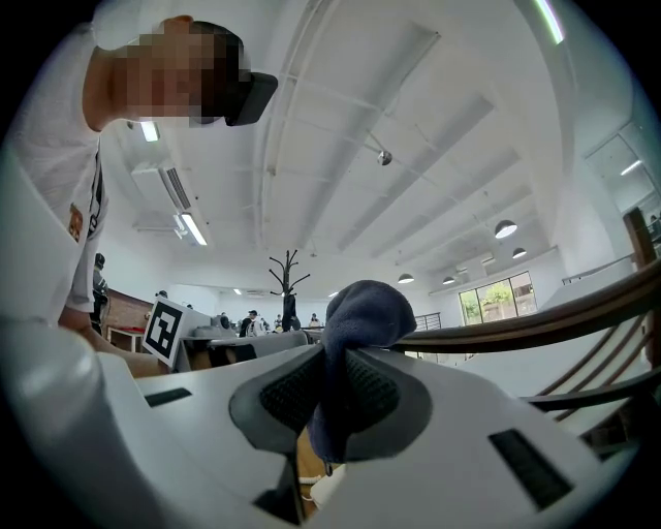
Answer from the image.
**Is there a dark blue cloth in this image? Answer yes or no.**
yes

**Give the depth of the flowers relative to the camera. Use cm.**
I don't see any flowers in this image.

**Under 200 cm from the camera, point (434,197)? Answer yes or no.**
no

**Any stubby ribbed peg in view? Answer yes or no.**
no

**Quick one: depth of point (459,336)? Use cm.**
about 36 cm

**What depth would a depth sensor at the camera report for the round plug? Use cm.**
I can't tell, because I don't see any round plug.

